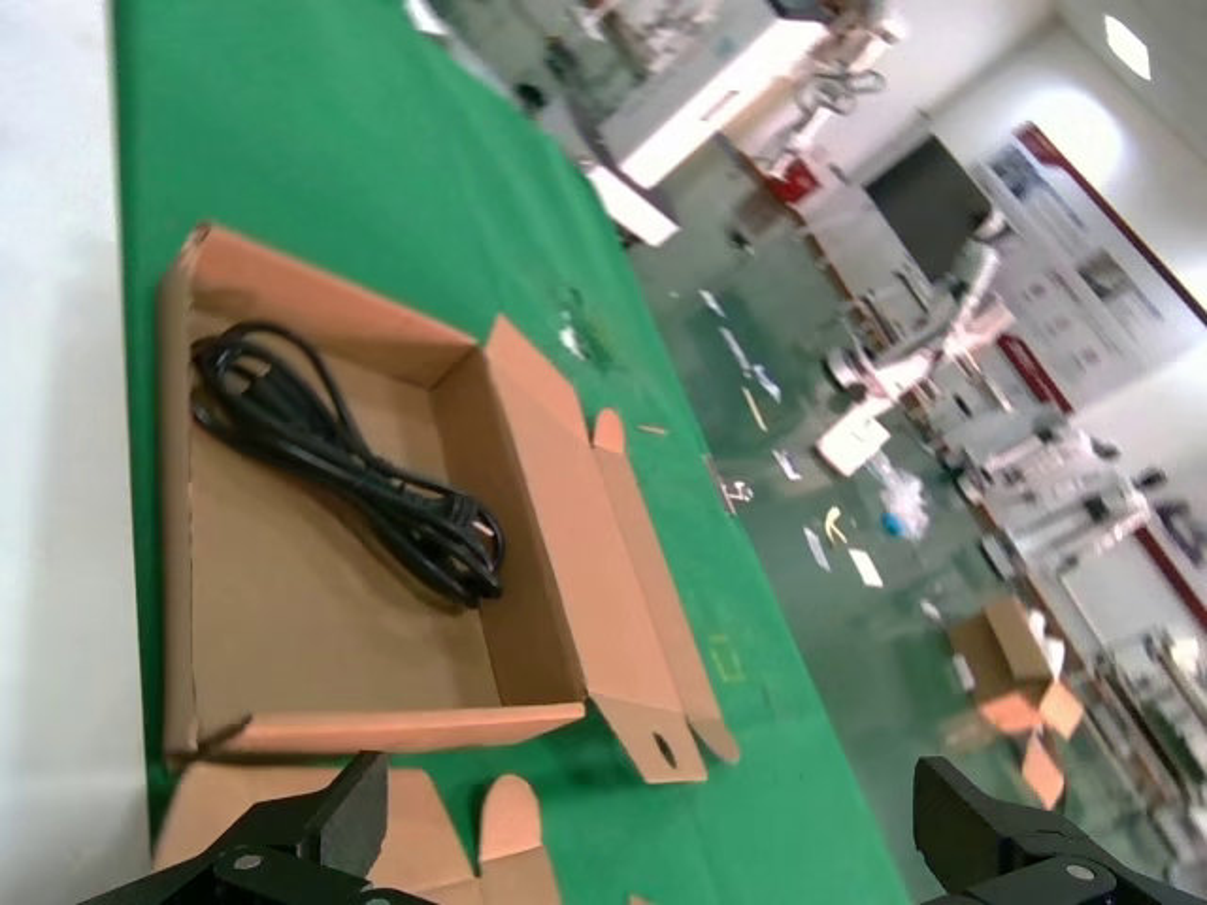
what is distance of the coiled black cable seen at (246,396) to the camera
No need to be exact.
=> 0.35 m
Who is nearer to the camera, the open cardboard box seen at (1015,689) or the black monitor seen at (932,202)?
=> the open cardboard box
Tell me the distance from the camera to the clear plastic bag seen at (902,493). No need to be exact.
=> 5.16 m
